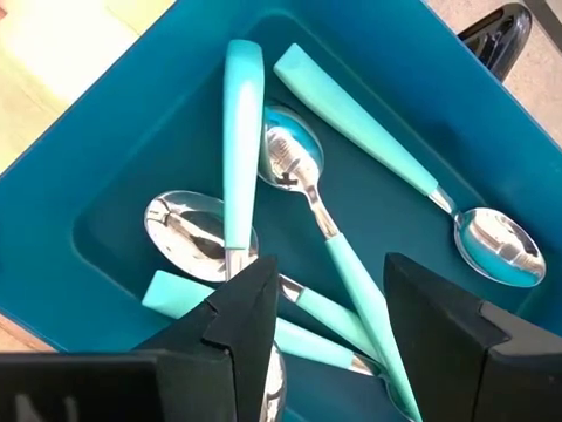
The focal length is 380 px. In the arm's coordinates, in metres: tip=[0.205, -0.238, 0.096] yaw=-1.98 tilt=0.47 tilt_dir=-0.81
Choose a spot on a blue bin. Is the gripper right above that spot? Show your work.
Blue bin: at (56, 259)
Where the gripper would land: (287, 257)
Offset right in the picture ≈ -0.108 m
Offset up in the picture ≈ -0.001 m
Picture right, in the arm's axes = (cos(yaw), sin(yaw)) = (cos(-1.98), sin(-1.98)) = (-0.398, -0.917)
Picture up, in the arm's axes = (-sin(yaw), cos(yaw)) = (0.917, -0.398)
Move = offset right × picture right + offset up × picture up = -0.108 × (-0.398, -0.917) + (-0.001) × (0.917, -0.398) = (0.042, 0.099) m
Target = tip + move = (0.205, -0.238) + (0.042, 0.099) = (0.247, -0.139) m
Length of the move = √(0.042² + 0.099²) = 0.108 m
Lined up (within 0.02 m)? 0.108 ≥ 0.02, so no
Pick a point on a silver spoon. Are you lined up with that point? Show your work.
Silver spoon: at (290, 157)
Where the gripper would land: (287, 257)
Offset right in the picture ≈ -0.001 m
Offset up in the picture ≈ 0.051 m
Picture right, in the arm's axes = (cos(yaw), sin(yaw)) = (cos(-1.98), sin(-1.98)) = (-0.398, -0.917)
Picture up, in the arm's axes = (-sin(yaw), cos(yaw)) = (0.917, -0.398)
Move = offset right × picture right + offset up × picture up = -0.001 × (-0.398, -0.917) + 0.051 × (0.917, -0.398) = (0.047, -0.019) m
Target = tip + move = (0.205, -0.238) + (0.047, -0.019) = (0.252, -0.257) m
Length of the move = √(0.047² + (-0.019)²) = 0.051 m
Lined up (within 0.02 m)? 0.051 ≥ 0.02, so no
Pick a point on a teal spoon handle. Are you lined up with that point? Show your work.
Teal spoon handle: at (317, 89)
Where the gripper would land: (287, 257)
Offset right in the picture ≈ 0.011 m
Offset up in the picture ≈ 0.084 m
Picture right, in the arm's axes = (cos(yaw), sin(yaw)) = (cos(-1.98), sin(-1.98)) = (-0.398, -0.917)
Picture up, in the arm's axes = (-sin(yaw), cos(yaw)) = (0.917, -0.398)
Move = offset right × picture right + offset up × picture up = 0.011 × (-0.398, -0.917) + 0.084 × (0.917, -0.398) = (0.073, -0.044) m
Target = tip + move = (0.205, -0.238) + (0.073, -0.044) = (0.278, -0.282) m
Length of the move = √(0.073² + (-0.044)²) = 0.085 m
Lined up (within 0.02 m)? 0.085 ≥ 0.02, so no
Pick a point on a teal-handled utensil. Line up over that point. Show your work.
Teal-handled utensil: at (497, 246)
Where the gripper would land: (287, 257)
Offset right in the picture ≈ 0.119 m
Offset up in the picture ≈ 0.006 m
Picture right, in the arm's axes = (cos(yaw), sin(yaw)) = (cos(-1.98), sin(-1.98)) = (-0.398, -0.917)
Picture up, in the arm's axes = (-sin(yaw), cos(yaw)) = (0.917, -0.398)
Move = offset right × picture right + offset up × picture up = 0.119 × (-0.398, -0.917) + 0.006 × (0.917, -0.398) = (-0.042, -0.112) m
Target = tip + move = (0.205, -0.238) + (-0.042, -0.112) = (0.163, -0.350) m
Length of the move = √((-0.042)² + (-0.112)²) = 0.120 m
Already lined up (within 0.02 m)? 0.120 ≥ 0.02, so no
